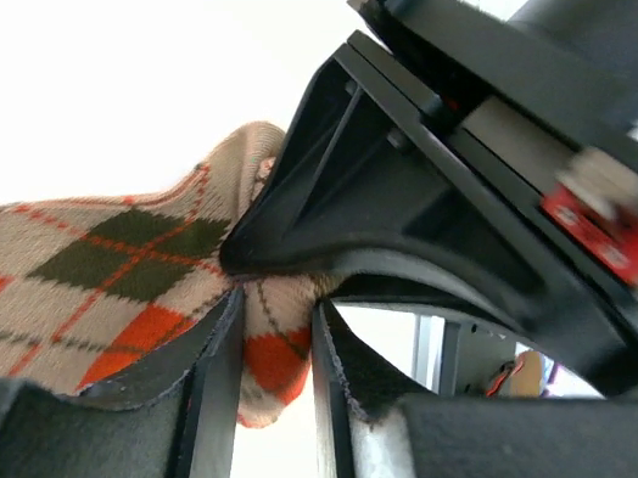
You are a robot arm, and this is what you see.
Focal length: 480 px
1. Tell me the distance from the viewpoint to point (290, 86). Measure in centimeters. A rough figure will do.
18 centimeters.
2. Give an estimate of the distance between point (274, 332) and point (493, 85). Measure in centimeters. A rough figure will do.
9 centimeters.
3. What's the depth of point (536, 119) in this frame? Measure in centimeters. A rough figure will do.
8 centimeters.
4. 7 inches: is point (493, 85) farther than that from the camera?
No.
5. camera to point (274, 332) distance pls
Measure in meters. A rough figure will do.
0.14 meters.
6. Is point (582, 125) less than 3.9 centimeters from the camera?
No.
